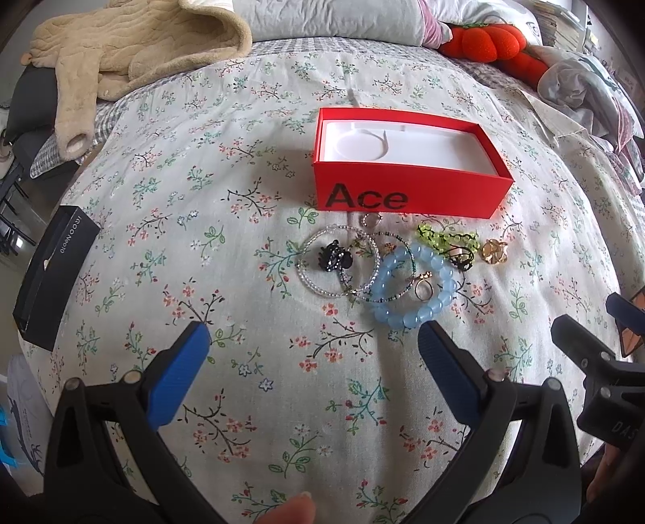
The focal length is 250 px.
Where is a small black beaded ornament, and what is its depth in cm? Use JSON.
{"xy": [334, 257], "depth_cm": 19.0}
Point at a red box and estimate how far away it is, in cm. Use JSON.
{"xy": [357, 173], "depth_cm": 18.1}
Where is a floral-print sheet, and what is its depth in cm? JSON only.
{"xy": [307, 395], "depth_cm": 14.5}
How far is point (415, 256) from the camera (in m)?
0.19
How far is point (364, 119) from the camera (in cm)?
22.5
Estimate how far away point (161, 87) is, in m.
0.40
